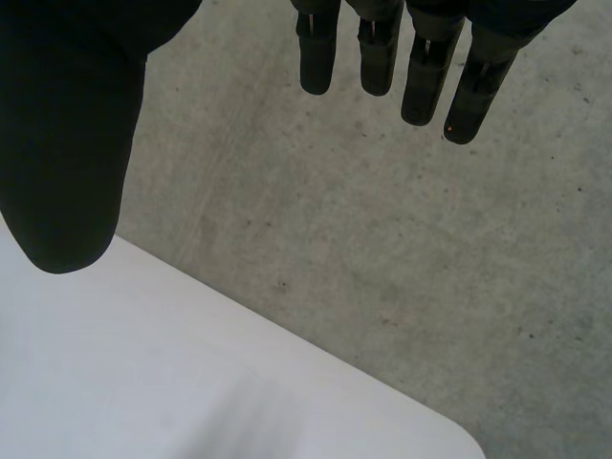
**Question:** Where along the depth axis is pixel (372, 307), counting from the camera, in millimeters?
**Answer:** Its depth is about 698 mm.

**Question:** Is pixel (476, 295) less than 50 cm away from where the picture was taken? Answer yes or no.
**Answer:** no

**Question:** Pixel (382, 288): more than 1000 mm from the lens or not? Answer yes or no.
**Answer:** no

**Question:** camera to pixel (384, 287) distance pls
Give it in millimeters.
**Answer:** Its depth is about 690 mm.

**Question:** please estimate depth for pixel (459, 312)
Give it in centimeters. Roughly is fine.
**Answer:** About 67 cm.

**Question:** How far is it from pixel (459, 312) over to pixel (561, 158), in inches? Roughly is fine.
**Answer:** I'd say 12 in.

